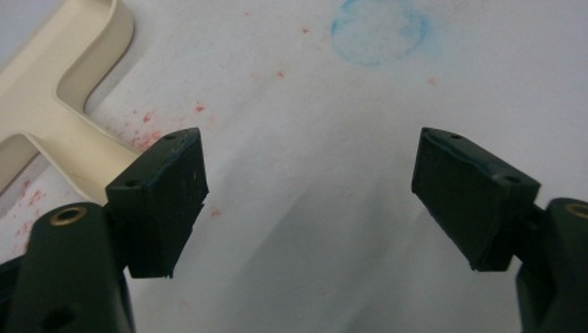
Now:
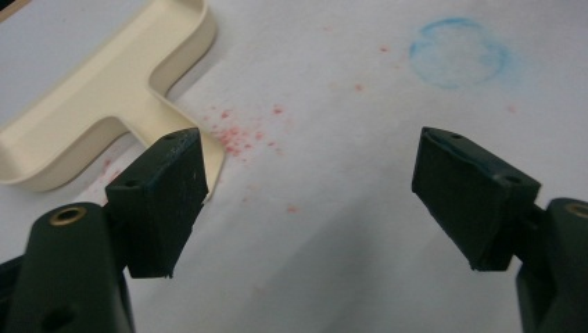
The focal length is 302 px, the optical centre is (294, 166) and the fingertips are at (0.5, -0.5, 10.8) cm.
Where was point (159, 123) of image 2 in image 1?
[70, 138]
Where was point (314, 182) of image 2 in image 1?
[237, 181]
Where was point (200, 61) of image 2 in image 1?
[120, 62]
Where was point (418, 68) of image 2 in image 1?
[340, 47]
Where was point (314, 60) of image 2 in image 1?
[235, 49]
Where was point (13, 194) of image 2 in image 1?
out of view
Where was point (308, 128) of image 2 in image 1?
[231, 123]
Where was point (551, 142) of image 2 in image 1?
[471, 113]
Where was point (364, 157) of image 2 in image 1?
[287, 149]
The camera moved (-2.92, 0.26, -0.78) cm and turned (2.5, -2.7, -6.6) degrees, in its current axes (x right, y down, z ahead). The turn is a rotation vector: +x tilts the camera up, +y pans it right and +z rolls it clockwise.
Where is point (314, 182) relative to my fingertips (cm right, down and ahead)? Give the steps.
Match in image 1: (237, 181)
Lens distortion: small
Without the rotation = (237, 181) rotated by (-2.5, 2.7, 6.6) degrees = (249, 188)
Shift in x = 249 − 314 = -65 px
Pixels from centre = 249 − 294 = -45 px
Depth = (focal length × move right − pixels from centre × move ahead) / shift = (302 × (-2.92) − (-45) × (-0.78)) / (-65) = (-881.84 − 35.1) / (-65) = -916.94 / (-65) = 14.1 cm
Right of the camera = (x − centre x) × depth / focal length = (314 − 294) × 14.1 / 302 = 0.9 cm
Down from the camera = (y − centre y) × depth / focal length = (182 − 166) × 14.1 / 302 = 0.7 cm
Offset = (right, down, depth) − fingertips = (0.9, 0.7, 14.1) − (0.5, -0.5, 10.8) = (0.4, 1.2, 3.3) cm
Between the fingers? no
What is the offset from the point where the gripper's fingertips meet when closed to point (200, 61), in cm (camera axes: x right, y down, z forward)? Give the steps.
Match in image 1: (120, 62)
Lens distortion: small
Without the rotation = (120, 62) rotated by (-2.5, 2.7, 6.6) degrees = (153, 61)
Shift in x = 153 − 200 = -47 px
Pixels from centre = 153 − 294 = -141 px
Depth = (focal length × move right − pixels from centre × move ahead) / shift = (302 × (-2.92) − (-141) × (-0.78)) / (-47) = (-881.84 − 109.98) / (-47) = -991.82 / (-47) = 21.1 cm
Right of the camera = (x − centre x) × depth / focal length = (200 − 294) × 21.1 / 302 = -6.6 cm
Down from the camera = (y − centre y) × depth / focal length = (61 − 166) × 21.1 / 302 = -7.3 cm
Offset = (right, down, depth) − fingertips = (-6.6, -7.3, 21.1) − (0.5, -0.5, 10.8) = (-7.1, -6.8, 10.3) cm
Between the fingers? no
